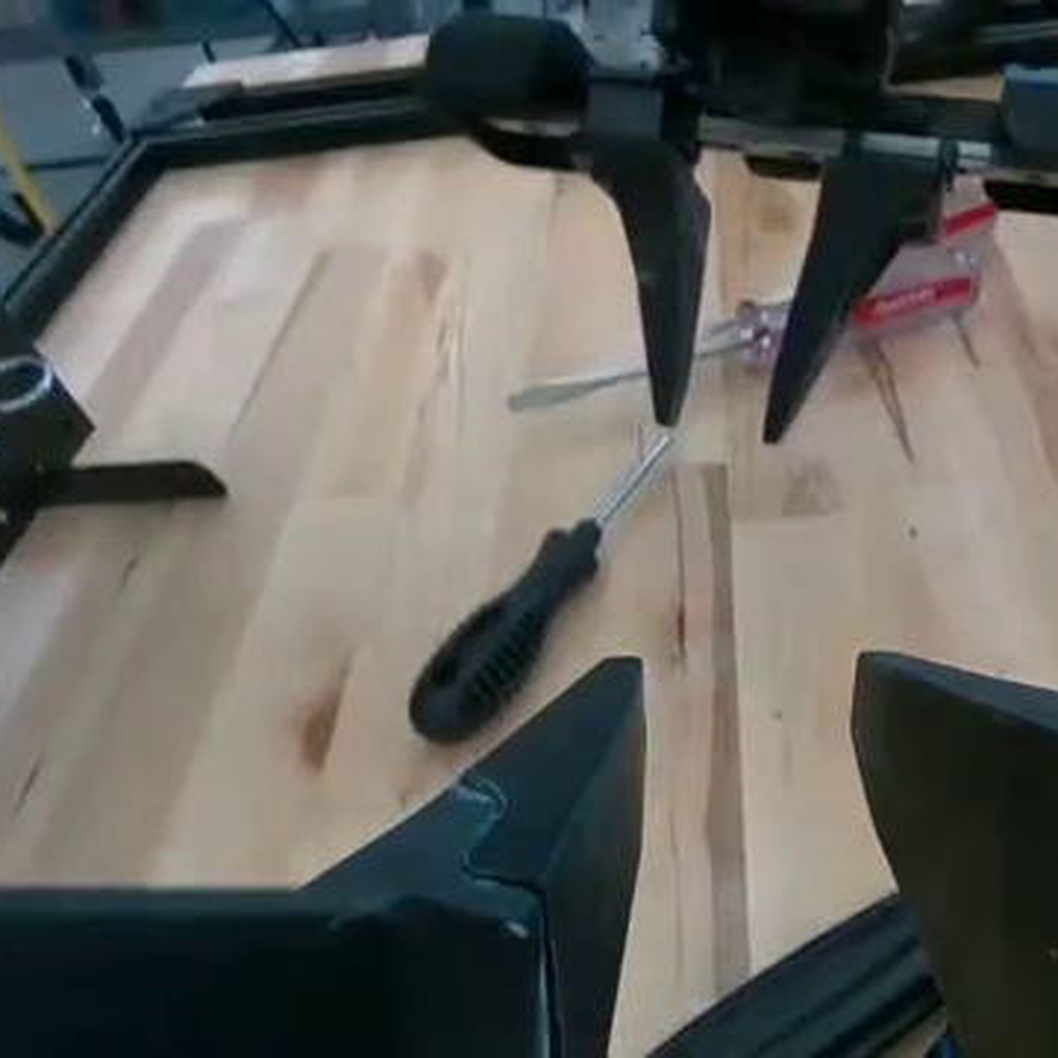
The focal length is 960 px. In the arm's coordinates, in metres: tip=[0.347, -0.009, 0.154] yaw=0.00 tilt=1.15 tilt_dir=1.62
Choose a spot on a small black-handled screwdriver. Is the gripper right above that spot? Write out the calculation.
Small black-handled screwdriver: at (512, 633)
Where the gripper would land: below the picture
Gap right in the picture: about -0.077 m
Gap up in the picture: about 0.130 m
Picture right, in the arm's axes = (cos(yaw), sin(yaw)) = (cos(0.00), sin(0.00)) = (1.000, 0.000)
Picture up, in the arm's axes = (-sin(yaw), cos(yaw)) = (0.000, 1.000)
Move = gap right * picture right + gap up * picture up = -0.077 * (1.000, 0.000) + 0.130 * (0.000, 1.000) = (-0.077, 0.130) m
Goal = tip + move = (0.347, -0.009) + (-0.077, 0.130) = (0.270, 0.121) m
Length of the move = sqrt((-0.077)^2 + 0.130^2) = 0.151 m
Lined up (within 0.02 m)? 0.151 >= 0.02, so no
